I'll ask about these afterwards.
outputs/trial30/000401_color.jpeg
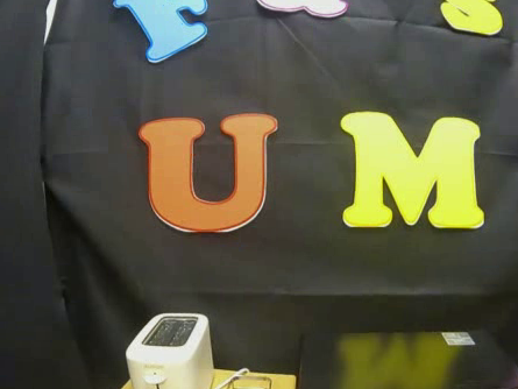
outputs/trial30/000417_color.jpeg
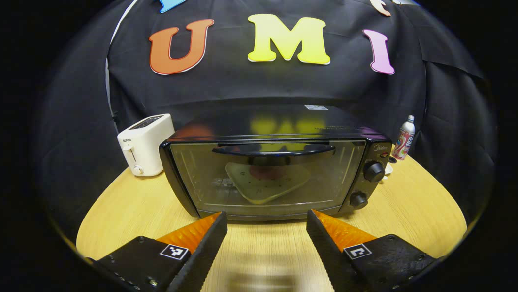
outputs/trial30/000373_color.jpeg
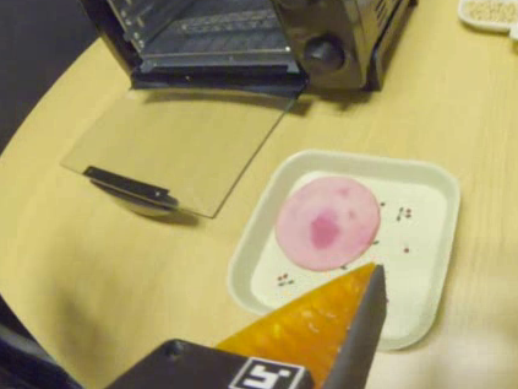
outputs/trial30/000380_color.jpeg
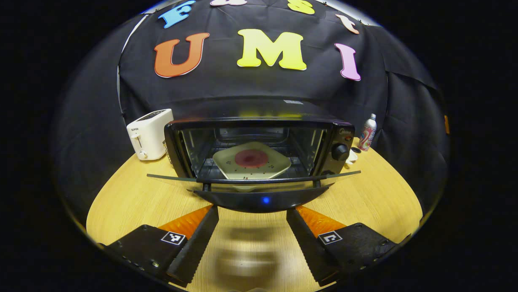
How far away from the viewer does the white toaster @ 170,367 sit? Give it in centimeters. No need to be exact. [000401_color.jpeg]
Approx. 50cm
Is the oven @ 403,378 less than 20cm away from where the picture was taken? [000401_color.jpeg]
Nope
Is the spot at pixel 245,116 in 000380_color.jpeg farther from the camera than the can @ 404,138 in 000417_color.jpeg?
Nope
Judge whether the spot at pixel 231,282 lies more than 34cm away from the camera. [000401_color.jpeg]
Yep
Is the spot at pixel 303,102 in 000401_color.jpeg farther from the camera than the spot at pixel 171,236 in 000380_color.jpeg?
Yep
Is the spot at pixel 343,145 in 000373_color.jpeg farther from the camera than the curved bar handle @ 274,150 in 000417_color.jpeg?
Yep
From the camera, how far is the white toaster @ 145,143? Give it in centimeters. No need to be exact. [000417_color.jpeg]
Approx. 34cm
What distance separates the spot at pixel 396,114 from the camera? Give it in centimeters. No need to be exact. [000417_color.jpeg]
Approx. 56cm
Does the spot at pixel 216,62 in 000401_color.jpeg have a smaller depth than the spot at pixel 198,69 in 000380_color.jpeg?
Nope
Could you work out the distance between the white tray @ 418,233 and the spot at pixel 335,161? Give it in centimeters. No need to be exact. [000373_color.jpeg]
Approx. 9cm
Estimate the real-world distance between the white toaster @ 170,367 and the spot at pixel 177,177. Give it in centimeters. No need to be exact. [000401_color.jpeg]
Approx. 48cm
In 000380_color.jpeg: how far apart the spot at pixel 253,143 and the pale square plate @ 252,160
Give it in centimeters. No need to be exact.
Approx. 7cm
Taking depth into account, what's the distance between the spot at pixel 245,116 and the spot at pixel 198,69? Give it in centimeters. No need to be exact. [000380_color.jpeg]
Approx. 52cm
